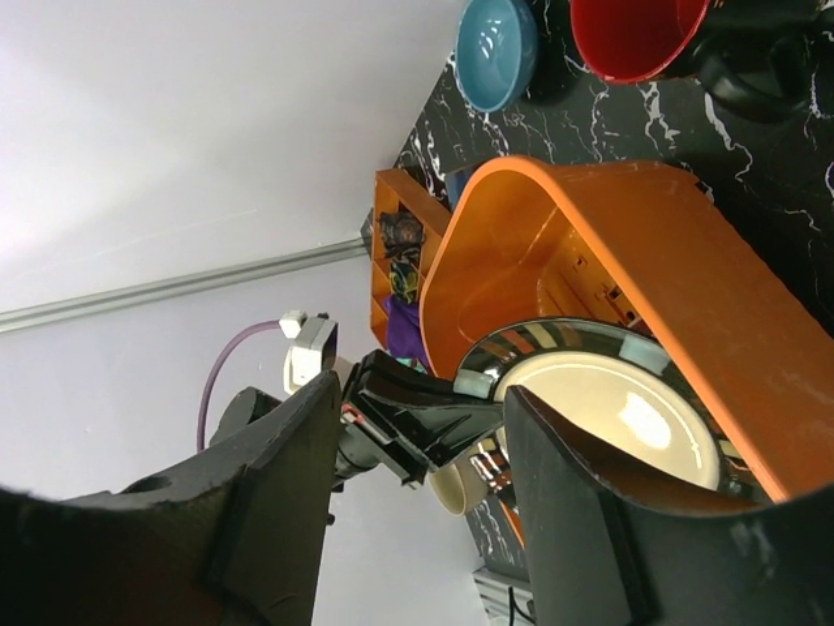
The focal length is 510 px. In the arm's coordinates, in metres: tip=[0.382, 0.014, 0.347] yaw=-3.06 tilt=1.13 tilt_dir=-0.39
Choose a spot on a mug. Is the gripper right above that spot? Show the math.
Mug: at (632, 42)
Where the gripper would land: right of the image
Offset right in the image ≈ -0.169 m
Offset up in the image ≈ 0.101 m
Image right, in the arm's axes = (cos(yaw), sin(yaw)) = (cos(-3.06), sin(-3.06)) = (-0.997, -0.082)
Image up, in the arm's axes = (-sin(yaw), cos(yaw)) = (0.082, -0.997)
Move = offset right × image right + offset up × image up = -0.169 × (-0.997, -0.082) + 0.101 × (0.082, -0.997) = (0.177, -0.087) m
Goal = tip + move = (0.382, 0.014) + (0.177, -0.087) = (0.559, -0.073) m
Length of the move = √(0.177² + (-0.087)²) = 0.197 m
Lined up (within 0.02 m)? 0.197 ≥ 0.02, so no
